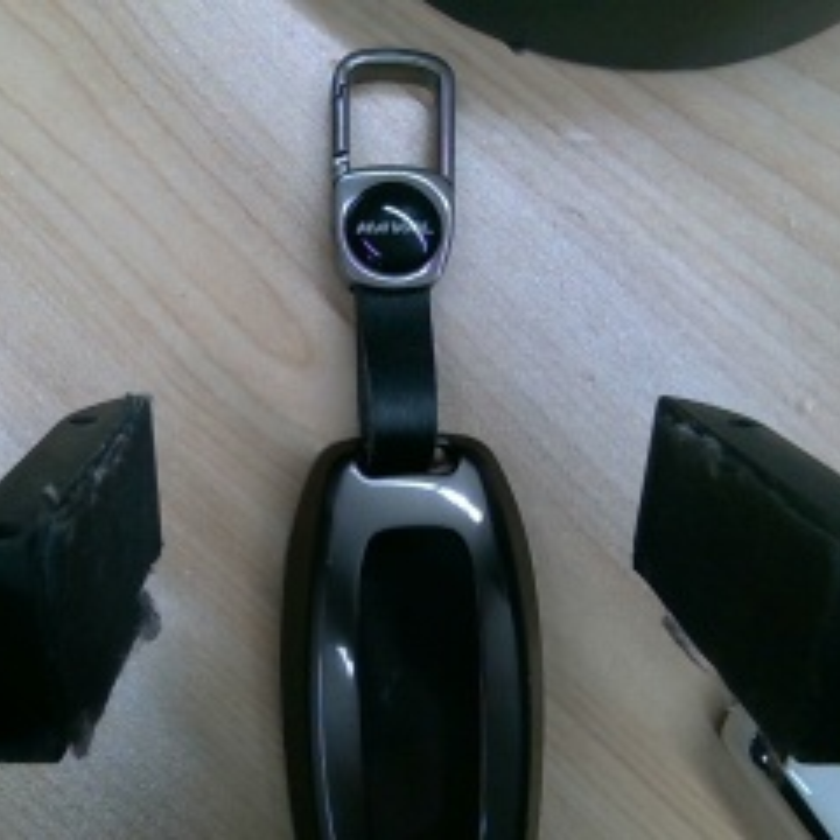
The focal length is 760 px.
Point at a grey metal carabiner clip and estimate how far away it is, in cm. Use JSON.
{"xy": [393, 201], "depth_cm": 12.5}
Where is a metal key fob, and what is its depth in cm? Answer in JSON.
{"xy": [407, 586], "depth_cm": 11.5}
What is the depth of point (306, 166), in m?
0.13
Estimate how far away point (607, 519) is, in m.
0.14
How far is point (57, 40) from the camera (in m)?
0.13
